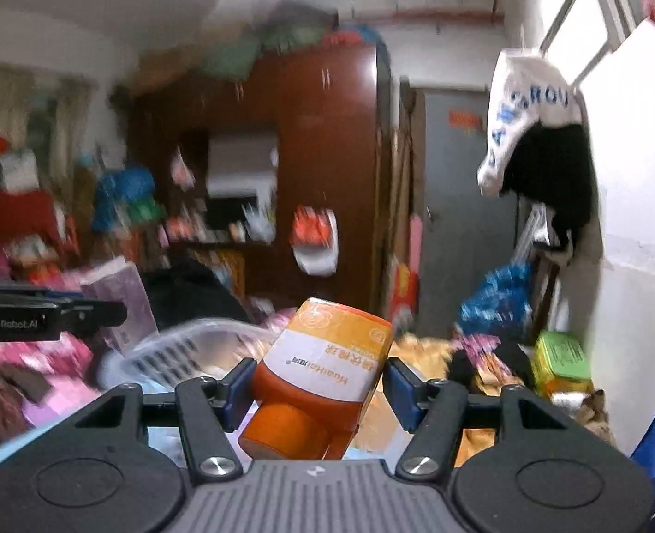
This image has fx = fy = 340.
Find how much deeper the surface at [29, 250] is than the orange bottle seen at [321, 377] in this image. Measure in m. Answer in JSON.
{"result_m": 1.92}
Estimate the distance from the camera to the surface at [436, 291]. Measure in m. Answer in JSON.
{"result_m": 2.60}
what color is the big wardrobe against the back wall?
It's dark reddish brown.
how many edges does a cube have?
12 edges
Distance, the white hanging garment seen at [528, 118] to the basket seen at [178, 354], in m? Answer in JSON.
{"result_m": 1.21}
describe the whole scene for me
It's a messy room with heaps of fabric, bags and household items in front of a large wooden wardrobe. A grey door is at the back, and clothing hangs by the white wall on the right. In the foreground, black gripper jaws hold a tilted container.
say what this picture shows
A black gripper holds an orange bottle with a white label upside down in a cluttered room.
